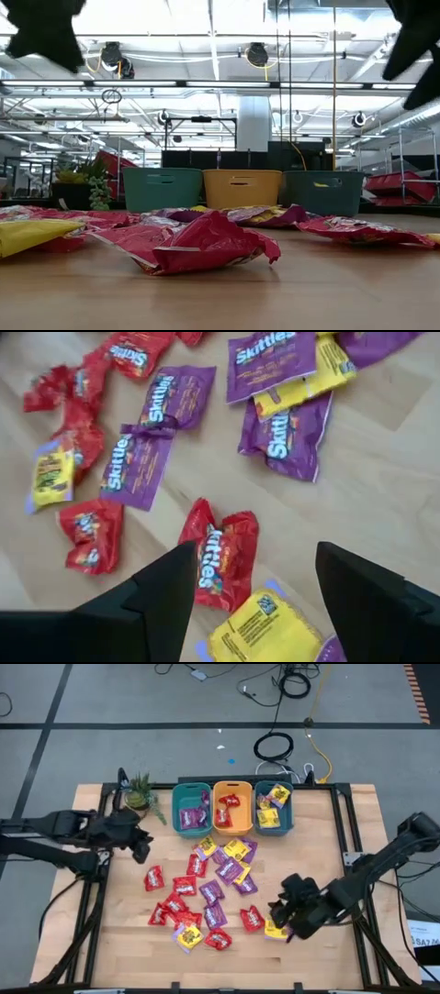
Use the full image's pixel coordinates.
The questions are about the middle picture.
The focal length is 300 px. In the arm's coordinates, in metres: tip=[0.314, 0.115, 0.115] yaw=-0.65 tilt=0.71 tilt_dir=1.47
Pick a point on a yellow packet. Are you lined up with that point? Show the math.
Yellow packet: pixel (256, 627)
Where the gripper would land, going straight down: (312, 559)
Gap right in the picture ~ -0.040 m
Gap up in the picture ~ -0.048 m
Picture right, in the arm's axes = (cos(yaw), sin(yaw)) = (cos(-0.65), sin(-0.65)) = (0.796, -0.605)
Picture up, in the arm's axes = (-sin(yaw), cos(yaw)) = (0.605, 0.796)
Move = gap right * picture right + gap up * picture up = -0.040 * (0.796, -0.605) + (-0.048) * (0.605, 0.796) = (-0.061, -0.014) m
New position = tip + move = (0.314, 0.115) + (-0.061, -0.014) = (0.253, 0.101) m
Distance to move = sqrt((-0.061)**2 + (-0.014)**2) = 0.063 m
Lined up (within 0.02 m)? 0.063 >= 0.02, so no
